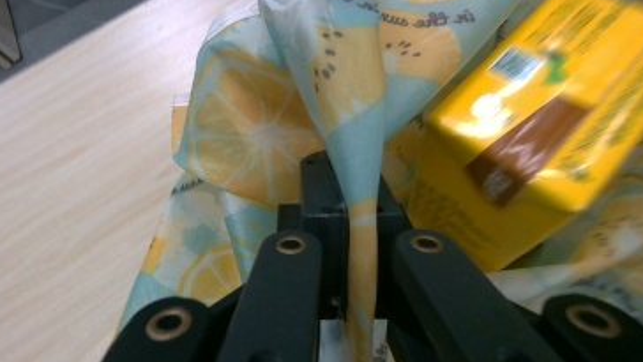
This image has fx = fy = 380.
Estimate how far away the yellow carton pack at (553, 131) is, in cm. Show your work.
Physical size ≈ 4.1 cm
Opposite edges: (486, 62), (605, 183)
Apparent size = √((605 - 486)² + (183 - 62)²) = 170 px
Depth = focal length × physical size / apparent size = 380 × 4.1 / 170 = 9.2 cm
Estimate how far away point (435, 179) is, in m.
0.12
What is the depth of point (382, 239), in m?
0.08
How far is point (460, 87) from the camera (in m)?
0.10
